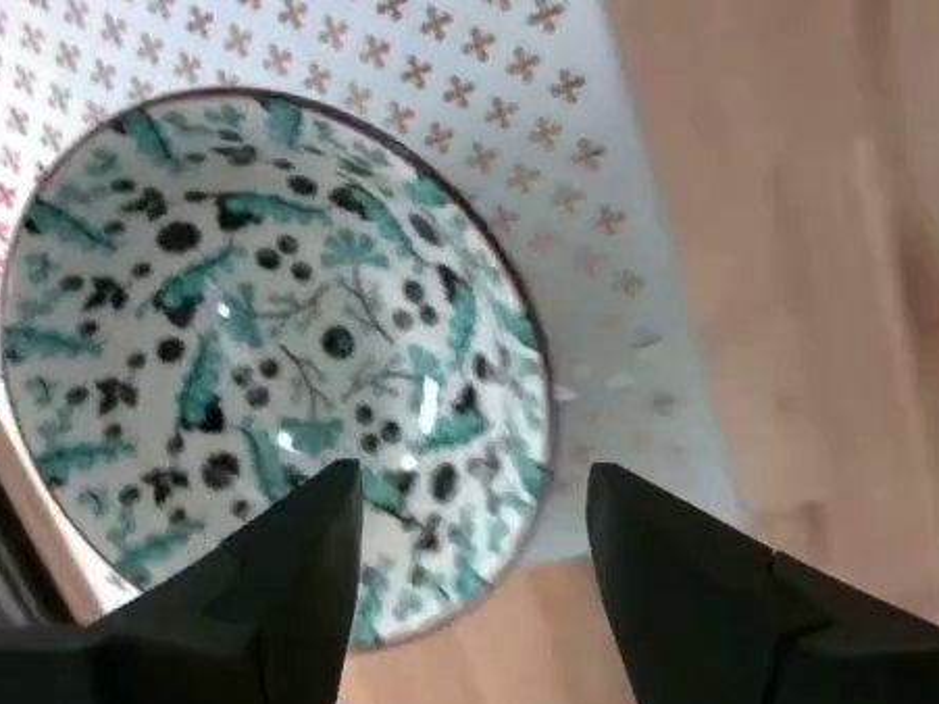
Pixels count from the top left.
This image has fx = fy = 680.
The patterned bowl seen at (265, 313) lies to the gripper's left.
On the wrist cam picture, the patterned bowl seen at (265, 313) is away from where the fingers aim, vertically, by 1cm up.
